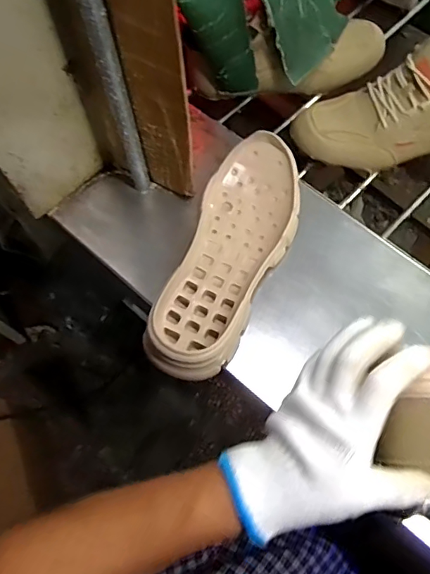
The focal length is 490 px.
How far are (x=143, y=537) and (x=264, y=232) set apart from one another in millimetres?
318

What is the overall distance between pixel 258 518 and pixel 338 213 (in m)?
0.340

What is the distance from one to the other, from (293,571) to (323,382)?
271 millimetres

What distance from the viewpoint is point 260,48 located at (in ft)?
1.988

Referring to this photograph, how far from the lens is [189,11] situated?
1.758 ft

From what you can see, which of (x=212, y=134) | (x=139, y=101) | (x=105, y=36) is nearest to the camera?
(x=105, y=36)

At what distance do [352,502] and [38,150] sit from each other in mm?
427

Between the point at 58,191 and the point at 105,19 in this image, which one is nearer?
the point at 105,19

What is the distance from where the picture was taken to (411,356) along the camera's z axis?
0.375 m

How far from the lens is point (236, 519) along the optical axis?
1.228ft

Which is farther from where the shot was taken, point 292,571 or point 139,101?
point 292,571

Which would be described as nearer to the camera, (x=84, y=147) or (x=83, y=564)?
(x=83, y=564)

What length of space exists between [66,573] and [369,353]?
27.2 centimetres

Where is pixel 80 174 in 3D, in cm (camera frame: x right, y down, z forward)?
(-15.3, -13.1, 56.6)

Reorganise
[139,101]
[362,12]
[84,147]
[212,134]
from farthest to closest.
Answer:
1. [362,12]
2. [212,134]
3. [84,147]
4. [139,101]

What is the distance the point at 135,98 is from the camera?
0.471 metres

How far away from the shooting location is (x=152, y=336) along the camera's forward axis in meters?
0.463

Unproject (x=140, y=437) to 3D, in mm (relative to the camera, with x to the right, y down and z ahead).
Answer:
(-164, 333, 1135)

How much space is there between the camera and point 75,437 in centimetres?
112.5

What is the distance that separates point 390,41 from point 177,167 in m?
0.507

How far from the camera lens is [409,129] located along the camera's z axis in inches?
22.81

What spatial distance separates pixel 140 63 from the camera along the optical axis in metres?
0.427

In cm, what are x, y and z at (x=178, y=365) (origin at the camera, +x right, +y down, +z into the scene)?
(-3.3, 7.3, 46.7)
